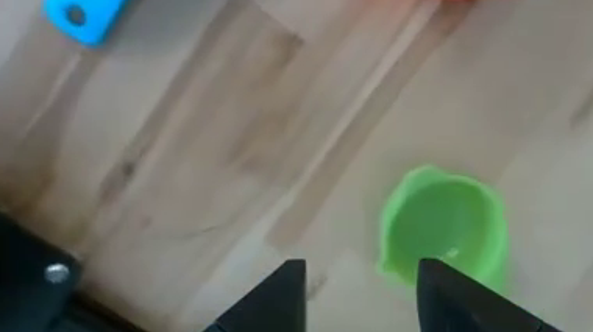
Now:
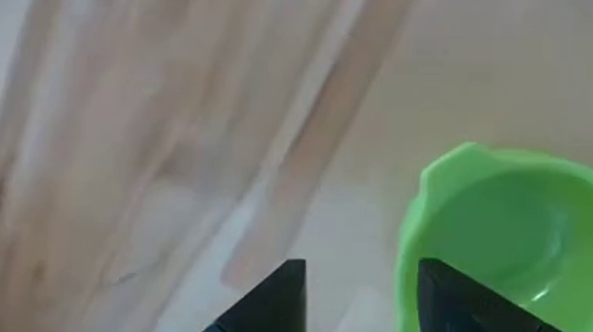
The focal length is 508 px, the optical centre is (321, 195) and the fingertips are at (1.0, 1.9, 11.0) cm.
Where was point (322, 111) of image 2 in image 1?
[344, 142]
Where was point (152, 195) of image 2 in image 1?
[233, 181]
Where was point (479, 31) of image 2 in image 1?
[433, 108]
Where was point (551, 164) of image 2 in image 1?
[466, 178]
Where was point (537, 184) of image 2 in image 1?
[456, 190]
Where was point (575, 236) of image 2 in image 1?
[471, 223]
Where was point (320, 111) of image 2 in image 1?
[343, 142]
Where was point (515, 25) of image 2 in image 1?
[451, 108]
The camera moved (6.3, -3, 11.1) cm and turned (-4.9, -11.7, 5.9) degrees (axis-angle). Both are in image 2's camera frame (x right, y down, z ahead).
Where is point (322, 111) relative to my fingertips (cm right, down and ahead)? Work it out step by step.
In image 1: (344, 142)
Lens distortion: small
With the camera's turn undone = (344, 142) rotated by (4.9, 11.7, -5.9) degrees = (443, 88)
Disparity in x = 443 - 322 = 121 px
Pixels from centre = 443 - 321 = 122 px
Depth = (focal length * move right - pixels from centre * move ahead) / disparity = (508 * 6.3 - 122 * 11.1) / 121 = (3200.4 - 1354.2) / 121 = 1846.2 / 121 = 15.3 cm
Right of the camera = (x - centre x) * depth / focal length = (322 - 321) * 15.3 / 508 = 0.0 cm
Down from the camera = (y - centre y) * depth / focal length = (111 - 195) * 15.3 / 508 = -2.5 cm
From the fingertips = (right, down, depth) - fingertips = (0.0, -2.5, 15.3) - (1.0, 1.9, 11.0) = (-1.0, -4.4, 4.3) cm
Between the fingers? no
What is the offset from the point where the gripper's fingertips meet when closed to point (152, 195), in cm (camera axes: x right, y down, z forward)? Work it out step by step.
In image 1: (233, 181)
Lens distortion: small
With the camera's turn undone = (233, 181) rotated by (4.9, 11.7, -5.9) degrees = (334, 142)
Disparity in x = 334 - 152 = 182 px
Pixels from centre = 334 - 321 = 13 px
Depth = (focal length * move right - pixels from centre * move ahead) / disparity = (508 * 6.3 - 13 * 11.1) / 182 = (3200.4 - 144.3) / 182 = 3056.1 / 182 = 16.8 cm
Right of the camera = (x - centre x) * depth / focal length = (152 - 321) * 16.8 / 508 = -5.6 cm
Down from the camera = (y - centre y) * depth / focal length = (195 - 195) * 16.8 / 508 = 0.0 cm
From the fingertips = (right, down, depth) - fingertips = (-5.6, 0.0, 16.8) - (1.0, 1.9, 11.0) = (-6.6, -1.9, 5.8) cm
Between the fingers? no
